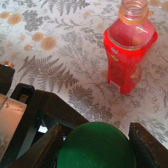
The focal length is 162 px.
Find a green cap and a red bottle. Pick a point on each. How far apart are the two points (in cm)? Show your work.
Green cap: pixel (97, 151), depth ≈ 8.0 cm
Red bottle: pixel (129, 51), depth ≈ 19.1 cm
Offset in the image plane ≈ 7.9 cm
Depth offset = 19.1 − 8.0 = 11.1 cm
Total distance = √(offset in the image plane² + depth offset²) = √(7.9² + 11.1²) = 13.6 cm
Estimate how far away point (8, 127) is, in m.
0.066
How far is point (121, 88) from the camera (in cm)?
31.1
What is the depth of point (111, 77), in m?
0.302
